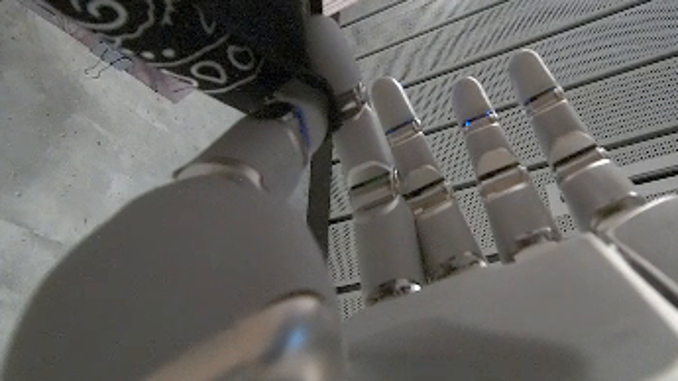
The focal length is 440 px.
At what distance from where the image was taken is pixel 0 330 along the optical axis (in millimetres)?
670

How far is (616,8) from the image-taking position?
1.13 metres

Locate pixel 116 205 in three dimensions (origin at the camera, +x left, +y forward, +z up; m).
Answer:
(0.390, 0.862, -0.021)

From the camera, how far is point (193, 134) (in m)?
1.05

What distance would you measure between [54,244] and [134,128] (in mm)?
255

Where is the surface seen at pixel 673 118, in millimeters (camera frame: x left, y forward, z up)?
(-812, 944, 158)

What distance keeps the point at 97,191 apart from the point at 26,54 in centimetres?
22.7

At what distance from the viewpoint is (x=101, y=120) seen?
0.87 m

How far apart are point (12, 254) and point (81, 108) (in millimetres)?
254

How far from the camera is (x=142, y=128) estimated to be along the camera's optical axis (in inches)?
36.97

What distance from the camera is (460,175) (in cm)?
117.5

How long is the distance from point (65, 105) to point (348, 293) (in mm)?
735

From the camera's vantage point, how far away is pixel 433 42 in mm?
1457

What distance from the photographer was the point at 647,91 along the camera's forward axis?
3.285ft

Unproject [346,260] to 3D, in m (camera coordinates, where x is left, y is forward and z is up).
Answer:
(-0.031, 1.244, -0.177)

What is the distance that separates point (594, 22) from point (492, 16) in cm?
32.7

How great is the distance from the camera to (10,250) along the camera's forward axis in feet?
2.31
